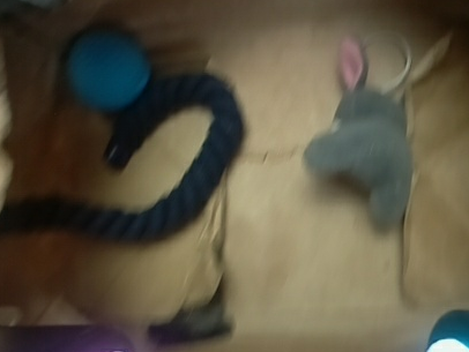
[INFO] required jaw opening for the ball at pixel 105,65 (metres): 0.042
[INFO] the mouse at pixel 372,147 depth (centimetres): 17.2
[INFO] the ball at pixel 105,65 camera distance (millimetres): 193
